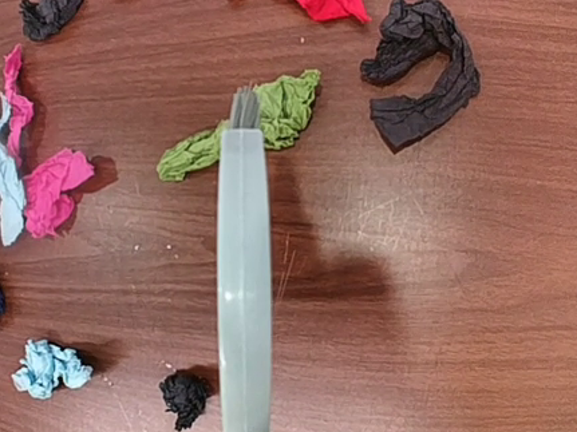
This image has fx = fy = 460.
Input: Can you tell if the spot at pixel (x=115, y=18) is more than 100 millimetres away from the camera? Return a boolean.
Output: True
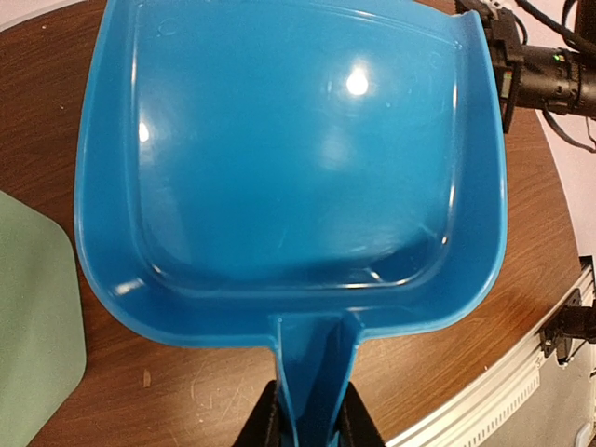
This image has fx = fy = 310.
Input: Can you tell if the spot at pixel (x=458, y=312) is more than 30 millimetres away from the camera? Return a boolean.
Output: True
